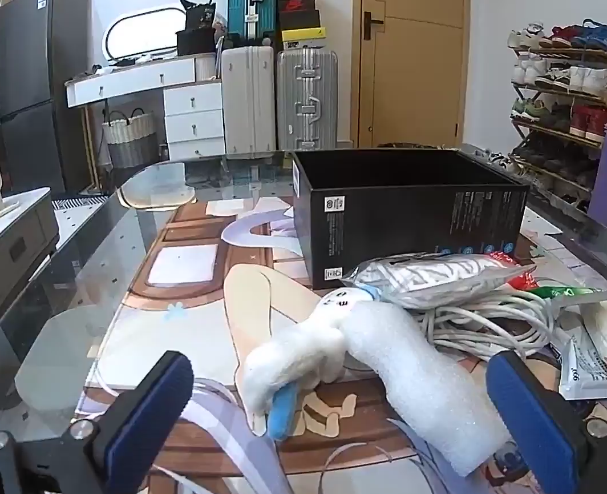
What's the range from the camera to pixel <233, 123>? Depth: 186.9 cm.
Q: distance between pixel <214, 49> and pixel <562, 317>? roughly 208.1 cm
What's the straight distance from pixel <578, 335> over to pixel <435, 476>? About 12.1 cm apart.
